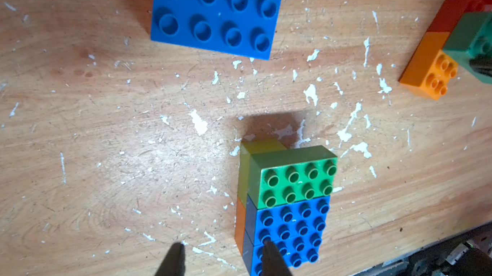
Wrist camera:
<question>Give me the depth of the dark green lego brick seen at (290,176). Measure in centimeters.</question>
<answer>Looks like 16.6 cm.</answer>
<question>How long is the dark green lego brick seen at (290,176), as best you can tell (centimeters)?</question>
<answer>My estimate is 6.5 cm.</answer>
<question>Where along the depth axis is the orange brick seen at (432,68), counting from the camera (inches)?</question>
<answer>About 8.4 in.</answer>
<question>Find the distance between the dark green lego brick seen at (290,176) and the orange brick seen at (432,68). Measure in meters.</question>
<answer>They're about 0.164 m apart.</answer>
